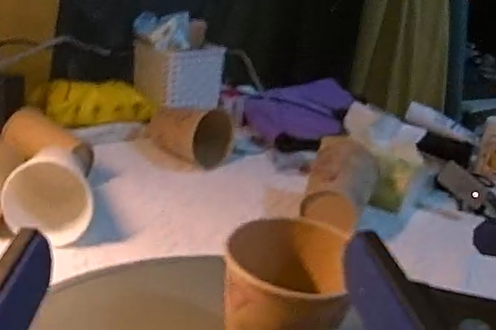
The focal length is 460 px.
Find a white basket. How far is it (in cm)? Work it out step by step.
Position in the image: (173, 78)
Opposite edges: (134, 74), (222, 76)
Span in pixels = sqrt((222 - 134)^2 + (76 - 74)^2) = 88 px
True span ≈ 12.0 cm
Distance = focal length * true span / span in pixels = 460 * 12.0 / 88 = 62.7 cm
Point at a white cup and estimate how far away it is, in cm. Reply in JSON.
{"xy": [48, 193], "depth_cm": 33.7}
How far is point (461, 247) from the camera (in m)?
0.378
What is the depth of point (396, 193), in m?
0.439
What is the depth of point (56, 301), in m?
0.274
